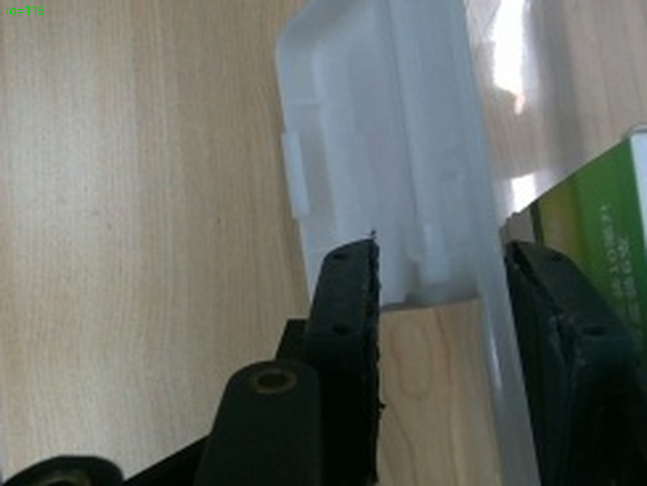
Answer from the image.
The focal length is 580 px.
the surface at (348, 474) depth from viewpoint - 3.1 in
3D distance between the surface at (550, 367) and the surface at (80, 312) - 6.2 in
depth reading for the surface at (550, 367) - 3.0 in
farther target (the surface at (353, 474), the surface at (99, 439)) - the surface at (99, 439)
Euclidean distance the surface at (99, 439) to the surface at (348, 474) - 5.3 in
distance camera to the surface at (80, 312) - 7.6 in
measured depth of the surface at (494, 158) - 7.1 in
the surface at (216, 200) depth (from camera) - 7.5 in
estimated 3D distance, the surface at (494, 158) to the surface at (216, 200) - 3.6 in
